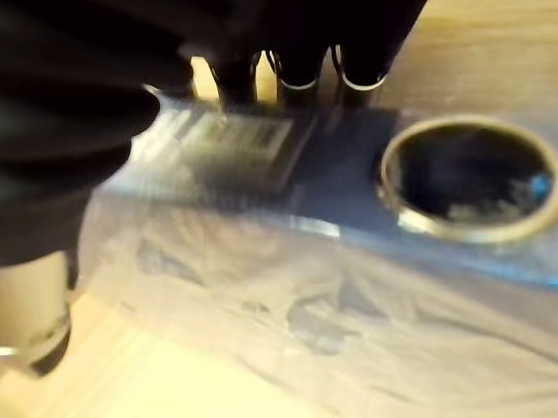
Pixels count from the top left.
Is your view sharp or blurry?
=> The view is blurry, with the package and the gripper both looking soft.
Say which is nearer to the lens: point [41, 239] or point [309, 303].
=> point [41, 239]
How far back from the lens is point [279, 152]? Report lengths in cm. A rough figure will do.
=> 9 centimetres
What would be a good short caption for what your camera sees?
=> Gripper over a plastic-wrapped package
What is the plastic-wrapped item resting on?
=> It is resting on a light, wood-like surface.
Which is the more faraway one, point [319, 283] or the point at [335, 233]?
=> point [319, 283]
